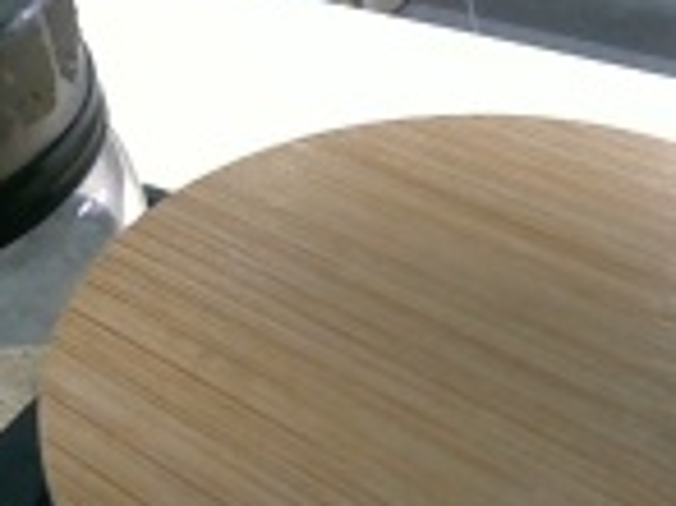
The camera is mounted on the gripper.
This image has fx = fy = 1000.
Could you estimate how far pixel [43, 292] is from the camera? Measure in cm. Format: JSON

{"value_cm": 10.2}

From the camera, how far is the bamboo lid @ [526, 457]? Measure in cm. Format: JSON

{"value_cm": 5.8}

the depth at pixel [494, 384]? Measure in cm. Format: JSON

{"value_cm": 6.3}

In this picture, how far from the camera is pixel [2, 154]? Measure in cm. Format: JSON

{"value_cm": 9.5}

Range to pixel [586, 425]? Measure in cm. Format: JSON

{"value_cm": 6.0}

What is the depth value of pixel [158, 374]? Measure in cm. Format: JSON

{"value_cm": 6.6}

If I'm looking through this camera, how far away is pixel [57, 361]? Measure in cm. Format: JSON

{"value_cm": 6.9}

